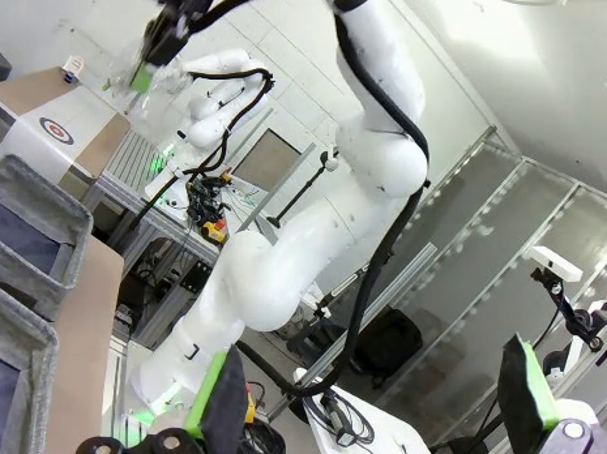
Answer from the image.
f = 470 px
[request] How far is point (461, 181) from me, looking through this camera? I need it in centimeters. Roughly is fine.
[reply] 404 cm
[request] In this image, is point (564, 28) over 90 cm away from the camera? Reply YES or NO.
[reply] YES
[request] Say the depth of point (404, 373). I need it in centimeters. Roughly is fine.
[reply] 329 cm
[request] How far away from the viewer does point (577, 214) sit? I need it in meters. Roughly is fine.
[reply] 2.86 m
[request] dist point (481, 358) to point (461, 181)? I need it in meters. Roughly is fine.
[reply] 1.73 m
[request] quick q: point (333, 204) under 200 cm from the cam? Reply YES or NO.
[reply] YES
